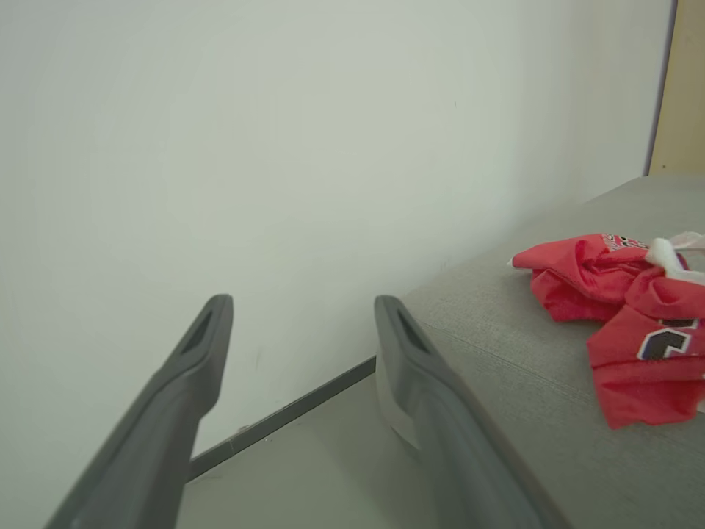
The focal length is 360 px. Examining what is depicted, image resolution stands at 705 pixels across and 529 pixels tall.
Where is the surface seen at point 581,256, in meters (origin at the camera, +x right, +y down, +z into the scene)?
(0.260, -0.008, 0.432)

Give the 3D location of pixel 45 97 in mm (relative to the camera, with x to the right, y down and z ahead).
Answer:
(-410, -226, 428)

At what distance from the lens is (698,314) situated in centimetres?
33.1

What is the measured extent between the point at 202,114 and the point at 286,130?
150mm

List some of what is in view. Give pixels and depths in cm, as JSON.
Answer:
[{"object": "clothing", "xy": [649, 331], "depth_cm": 35.1}]

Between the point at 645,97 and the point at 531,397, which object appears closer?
the point at 531,397

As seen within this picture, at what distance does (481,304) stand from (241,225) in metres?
0.422

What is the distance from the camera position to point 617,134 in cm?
146.3

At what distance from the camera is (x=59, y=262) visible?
476 mm

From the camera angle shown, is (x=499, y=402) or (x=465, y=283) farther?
(x=465, y=283)

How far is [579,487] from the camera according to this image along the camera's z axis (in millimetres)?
380

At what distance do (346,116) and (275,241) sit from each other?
11.13 inches

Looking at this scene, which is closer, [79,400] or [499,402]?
[499,402]

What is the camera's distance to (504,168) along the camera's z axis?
106.9 cm

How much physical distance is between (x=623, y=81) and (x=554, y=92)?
49.6 cm

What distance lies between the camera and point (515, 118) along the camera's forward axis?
103.4cm

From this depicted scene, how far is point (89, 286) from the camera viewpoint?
507 mm

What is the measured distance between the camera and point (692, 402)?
1.070 ft
